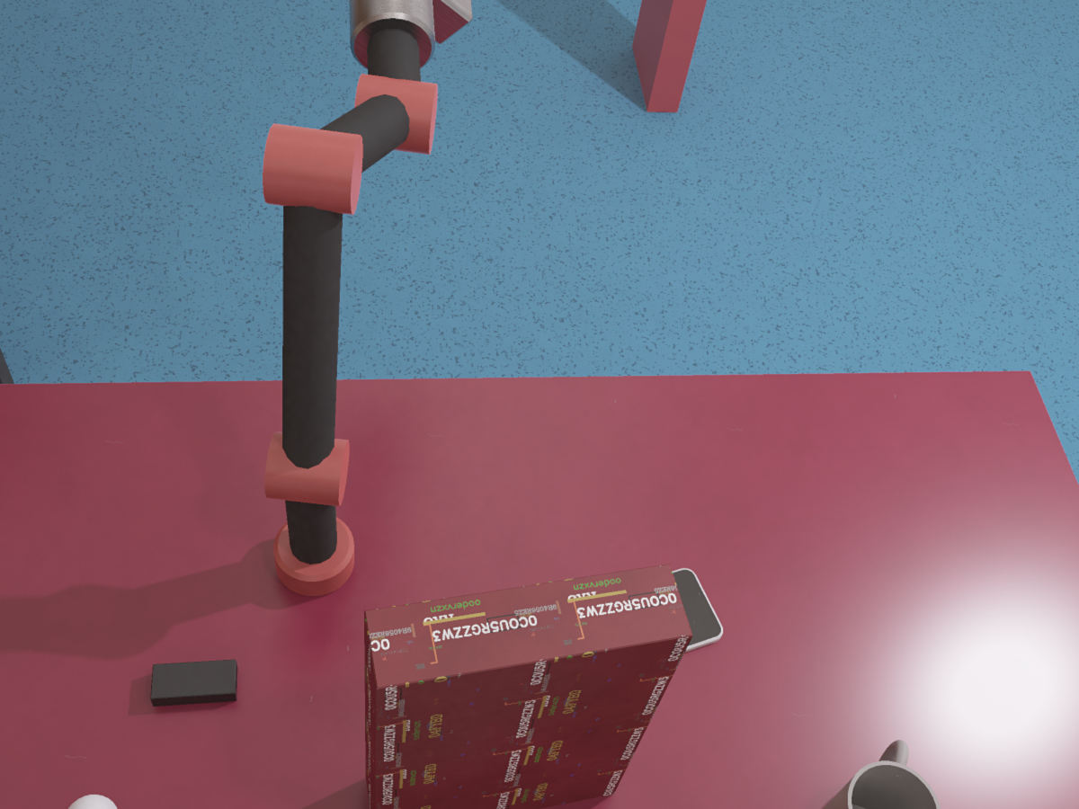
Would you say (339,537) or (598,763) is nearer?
(598,763)

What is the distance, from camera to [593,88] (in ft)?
8.218

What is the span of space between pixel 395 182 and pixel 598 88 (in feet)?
1.694

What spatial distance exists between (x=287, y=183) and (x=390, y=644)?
30.0cm

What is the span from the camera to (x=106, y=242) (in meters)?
2.110

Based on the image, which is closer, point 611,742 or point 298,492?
point 611,742

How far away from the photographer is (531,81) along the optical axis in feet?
8.189

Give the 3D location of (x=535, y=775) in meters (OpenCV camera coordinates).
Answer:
(-0.003, 0.275, 0.891)

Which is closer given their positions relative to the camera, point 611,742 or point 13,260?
point 611,742

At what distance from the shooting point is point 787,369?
211.5 centimetres

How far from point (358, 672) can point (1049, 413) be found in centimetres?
154.6

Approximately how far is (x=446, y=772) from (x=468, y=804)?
0.086 m

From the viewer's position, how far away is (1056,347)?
87.44 inches

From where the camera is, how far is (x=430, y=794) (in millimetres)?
872

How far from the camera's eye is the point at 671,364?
6.866 feet

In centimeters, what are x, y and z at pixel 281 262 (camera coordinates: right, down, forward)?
(-45.6, -25.2, 212.9)

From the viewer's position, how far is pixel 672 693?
103.6 centimetres
